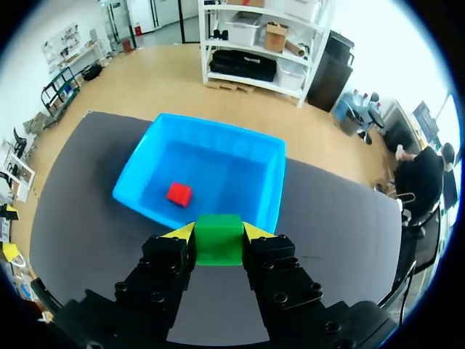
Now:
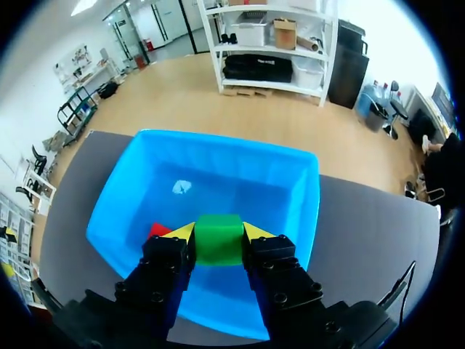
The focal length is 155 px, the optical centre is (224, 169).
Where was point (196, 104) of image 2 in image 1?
[180, 93]
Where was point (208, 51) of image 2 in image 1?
[197, 42]
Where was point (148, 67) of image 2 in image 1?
[134, 51]
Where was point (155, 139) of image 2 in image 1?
[173, 123]
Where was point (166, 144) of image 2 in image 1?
[181, 128]
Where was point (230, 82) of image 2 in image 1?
[215, 75]
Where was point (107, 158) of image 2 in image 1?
[110, 138]
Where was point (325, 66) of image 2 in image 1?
[308, 71]
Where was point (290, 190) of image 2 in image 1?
[266, 167]
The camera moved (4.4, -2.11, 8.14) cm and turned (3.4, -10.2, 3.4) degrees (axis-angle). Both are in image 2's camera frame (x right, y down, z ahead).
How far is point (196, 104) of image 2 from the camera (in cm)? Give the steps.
Match in image 1: (180, 93)
Lens distortion: too large to triangulate
Depth by eye: about 153.9 cm
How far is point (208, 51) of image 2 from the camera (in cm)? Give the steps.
Match in image 1: (197, 42)
Lens distortion: too large to triangulate
Depth by eye: about 245.3 cm
